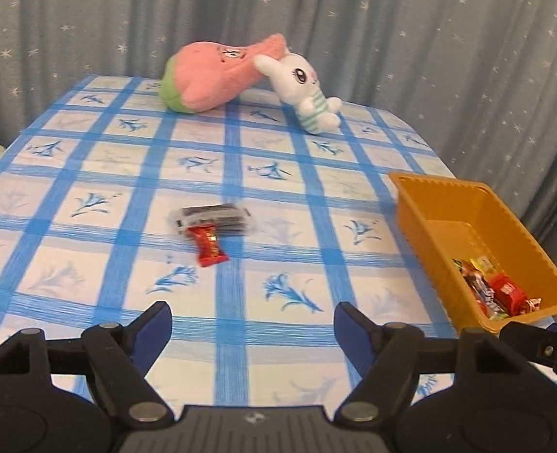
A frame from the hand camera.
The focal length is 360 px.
[request] Camera distance of the surface at <521, 81>? Answer in a sentence.
[reply] The image puts the surface at <521, 81> at a depth of 919 mm.
[request] Checking: how far is the surface at <208, 70> from the surface at <457, 292>? Answer in a sentence.
[reply] The vector from the surface at <208, 70> to the surface at <457, 292> has a length of 510 mm.
[request] I'd like the distance from the camera to the surface at <449, 105>. Answer in a sentence.
[reply] The camera sees the surface at <449, 105> at a depth of 923 mm.
[request] Which of the two, the surface at <457, 292> or the surface at <208, 70>, is further from the camera? Answer in a sentence.
[reply] Comparing the surface at <457, 292> with the surface at <208, 70>, the object at greater depth is the surface at <208, 70>.
